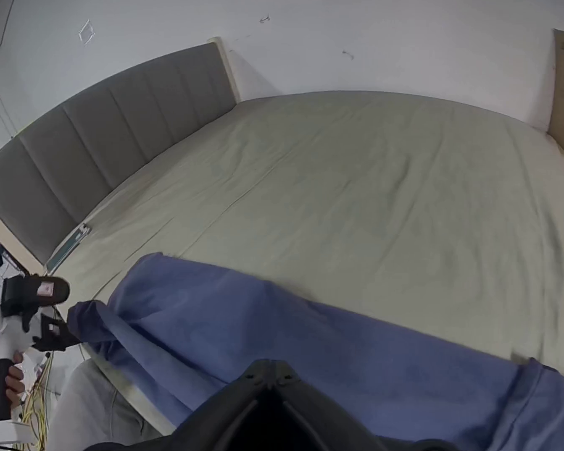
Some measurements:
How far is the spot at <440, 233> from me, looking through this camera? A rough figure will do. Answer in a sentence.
The camera sees the spot at <440, 233> at a depth of 27 centimetres.
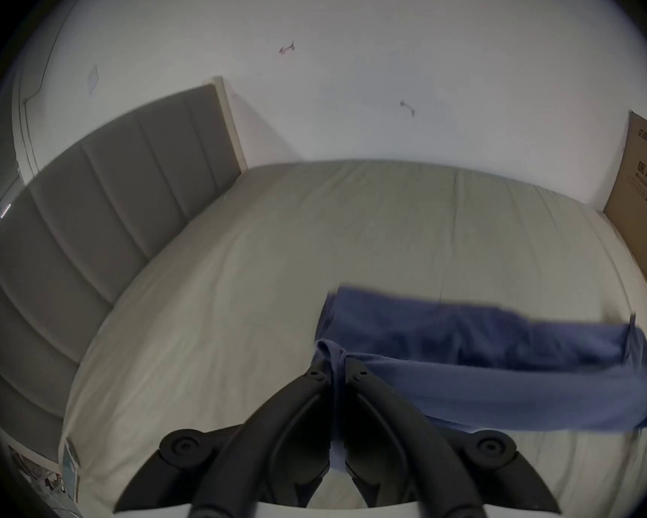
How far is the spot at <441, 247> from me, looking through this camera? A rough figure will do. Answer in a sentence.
The camera sees the spot at <441, 247> at a depth of 29 centimetres.
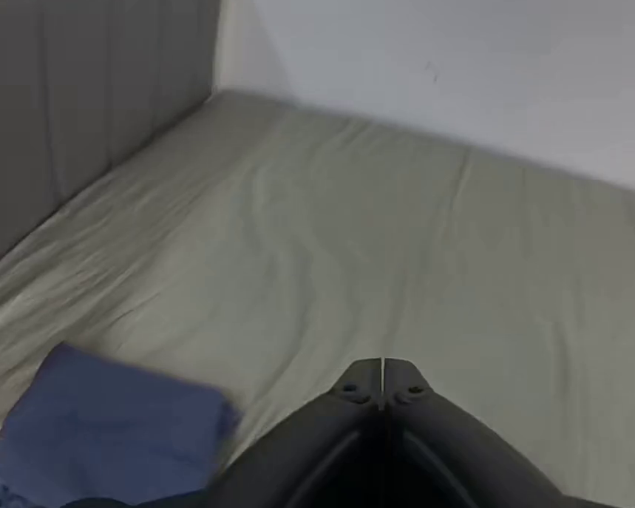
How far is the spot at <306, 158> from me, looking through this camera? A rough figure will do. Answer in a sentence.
The camera sees the spot at <306, 158> at a depth of 86 centimetres.
